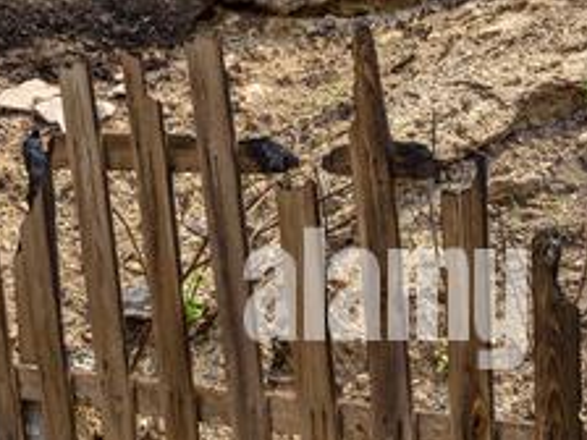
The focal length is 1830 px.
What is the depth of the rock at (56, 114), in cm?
677.0
